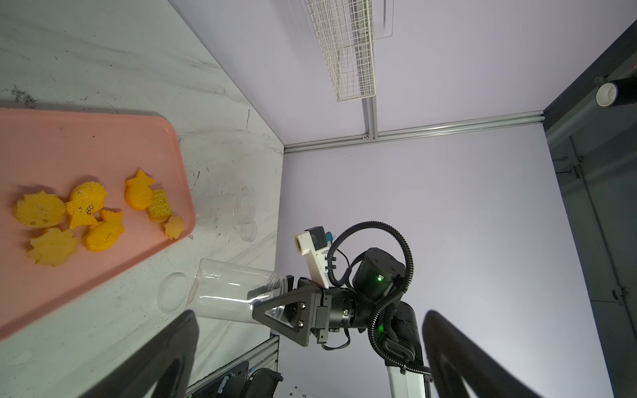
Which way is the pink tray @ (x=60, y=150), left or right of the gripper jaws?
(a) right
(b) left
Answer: (b)
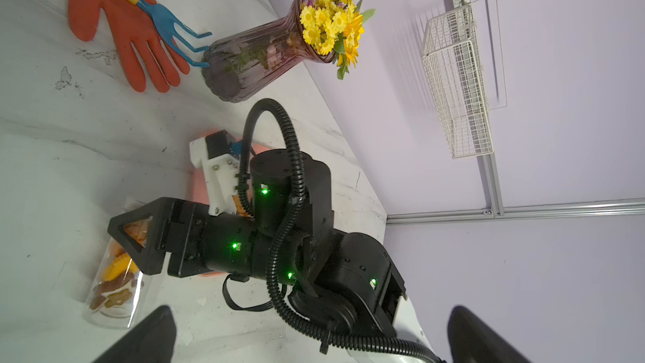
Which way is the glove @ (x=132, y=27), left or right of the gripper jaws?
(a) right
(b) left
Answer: (b)
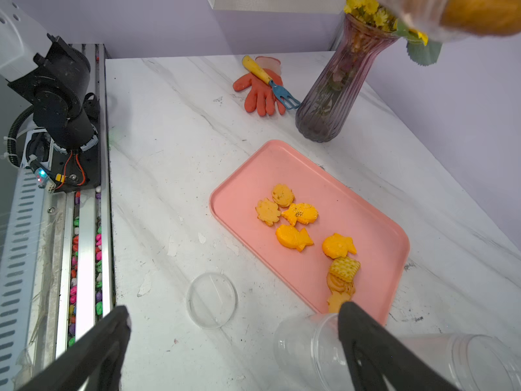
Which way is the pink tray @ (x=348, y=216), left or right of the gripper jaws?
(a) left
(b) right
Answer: (b)
